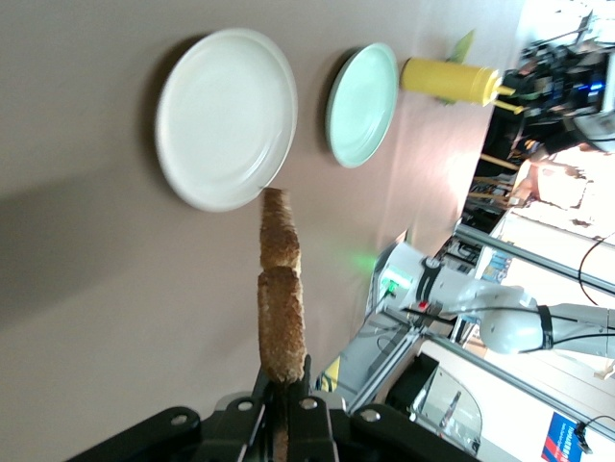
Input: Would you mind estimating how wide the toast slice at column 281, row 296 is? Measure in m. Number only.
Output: 0.017
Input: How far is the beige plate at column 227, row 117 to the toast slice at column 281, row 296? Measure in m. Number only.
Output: 0.351
